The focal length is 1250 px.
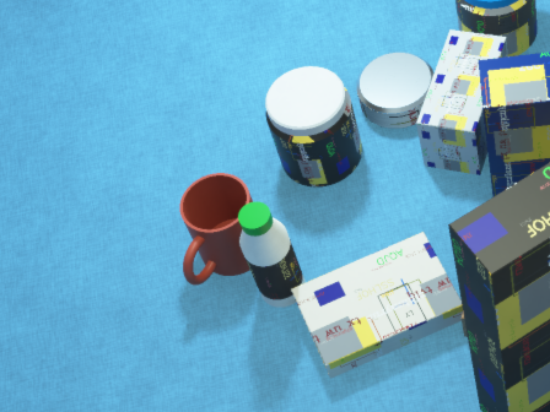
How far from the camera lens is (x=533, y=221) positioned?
877 mm

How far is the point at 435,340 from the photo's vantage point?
1190mm

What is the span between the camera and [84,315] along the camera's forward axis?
1290 millimetres

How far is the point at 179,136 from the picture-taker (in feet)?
4.59

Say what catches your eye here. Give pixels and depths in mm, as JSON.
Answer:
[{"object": "box", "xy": [378, 304], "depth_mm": 1191}, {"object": "bottle", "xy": [269, 254], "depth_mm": 1170}, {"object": "jar", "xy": [313, 126], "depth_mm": 1237}]

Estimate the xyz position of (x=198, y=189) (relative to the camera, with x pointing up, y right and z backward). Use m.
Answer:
(0.017, -0.077, -1.259)

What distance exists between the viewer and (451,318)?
1183 mm

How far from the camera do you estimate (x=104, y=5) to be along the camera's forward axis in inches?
60.71

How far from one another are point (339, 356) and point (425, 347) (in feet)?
0.28

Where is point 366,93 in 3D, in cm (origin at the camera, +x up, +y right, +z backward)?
(12.0, 9.8, -133.3)

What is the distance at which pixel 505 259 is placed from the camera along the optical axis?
0.86 m

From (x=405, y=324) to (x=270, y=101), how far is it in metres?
0.27

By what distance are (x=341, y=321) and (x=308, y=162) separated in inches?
7.12

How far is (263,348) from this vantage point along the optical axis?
1224mm
